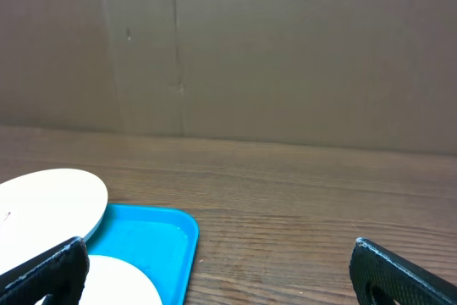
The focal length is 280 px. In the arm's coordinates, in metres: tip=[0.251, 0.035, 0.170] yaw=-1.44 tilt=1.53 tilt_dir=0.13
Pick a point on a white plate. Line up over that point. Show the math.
White plate: pixel (44, 207)
Going straight down, the gripper lands: below the picture
Error right in the picture ≈ -0.243 m
Error up in the picture ≈ 0.233 m
Picture right, in the arm's axes = (cos(yaw), sin(yaw)) = (cos(-1.44), sin(-1.44)) = (0.130, -0.991)
Picture up, in the arm's axes = (-sin(yaw), cos(yaw)) = (0.991, 0.130)
Move = error right × picture right + error up × picture up = -0.243 × (0.130, -0.991) + 0.233 × (0.991, 0.130) = (0.199, 0.271) m
Target = tip + move = (0.251, 0.035) + (0.199, 0.271) = (0.450, 0.306) m
Length of the move = √(0.199² + 0.271²) = 0.336 m
Already lined up (within 0.02 m)? 0.336 ≥ 0.02, so no
